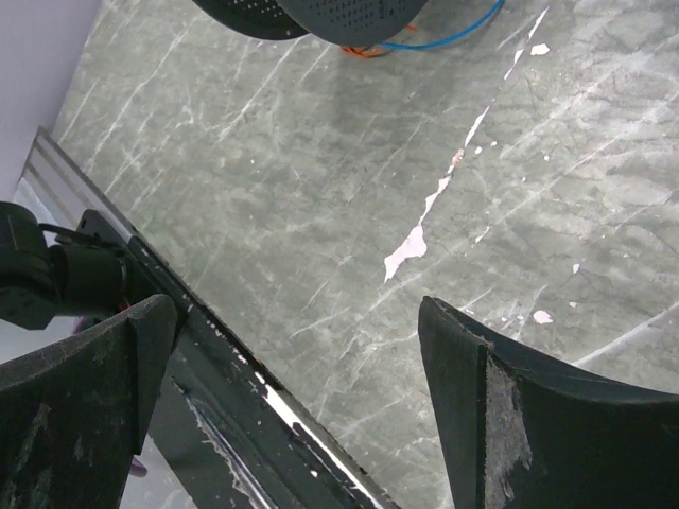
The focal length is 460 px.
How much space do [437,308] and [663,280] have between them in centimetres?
14.2

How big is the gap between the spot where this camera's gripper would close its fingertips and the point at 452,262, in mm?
139

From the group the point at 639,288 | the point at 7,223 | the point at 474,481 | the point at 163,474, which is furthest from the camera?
the point at 163,474

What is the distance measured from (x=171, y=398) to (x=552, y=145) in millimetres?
329

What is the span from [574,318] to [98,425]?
21.2cm

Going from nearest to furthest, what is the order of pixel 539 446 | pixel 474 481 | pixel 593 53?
pixel 539 446 → pixel 474 481 → pixel 593 53

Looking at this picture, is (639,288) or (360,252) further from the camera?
(360,252)

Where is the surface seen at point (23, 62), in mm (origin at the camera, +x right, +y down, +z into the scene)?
(-379, -231, 524)

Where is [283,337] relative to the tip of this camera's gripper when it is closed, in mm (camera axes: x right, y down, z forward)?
(-25, 41, 173)

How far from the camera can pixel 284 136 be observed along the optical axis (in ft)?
1.12

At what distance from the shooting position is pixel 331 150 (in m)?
0.32

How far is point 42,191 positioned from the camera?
0.55 metres

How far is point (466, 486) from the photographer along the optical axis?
106mm

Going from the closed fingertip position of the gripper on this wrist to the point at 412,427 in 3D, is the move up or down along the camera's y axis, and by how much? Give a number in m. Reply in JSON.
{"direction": "down", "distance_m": 0.081}

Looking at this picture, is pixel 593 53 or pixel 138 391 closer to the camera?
pixel 138 391

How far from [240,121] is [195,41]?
113 millimetres

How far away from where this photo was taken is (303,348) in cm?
31.2

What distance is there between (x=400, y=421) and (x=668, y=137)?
196 millimetres

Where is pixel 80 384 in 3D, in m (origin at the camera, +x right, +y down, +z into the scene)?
(-0.051, 0.025, 0.087)

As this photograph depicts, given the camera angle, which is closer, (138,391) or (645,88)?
(138,391)

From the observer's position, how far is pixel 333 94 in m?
0.32

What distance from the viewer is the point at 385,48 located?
304 millimetres

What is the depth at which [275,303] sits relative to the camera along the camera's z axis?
330mm

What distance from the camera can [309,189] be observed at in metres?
0.33

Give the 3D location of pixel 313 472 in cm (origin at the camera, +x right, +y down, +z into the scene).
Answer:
(-1.7, 14.0, 29.6)

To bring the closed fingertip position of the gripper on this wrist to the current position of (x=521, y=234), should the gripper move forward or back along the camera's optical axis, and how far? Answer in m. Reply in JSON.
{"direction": "forward", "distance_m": 0.097}

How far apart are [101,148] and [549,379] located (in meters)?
0.52
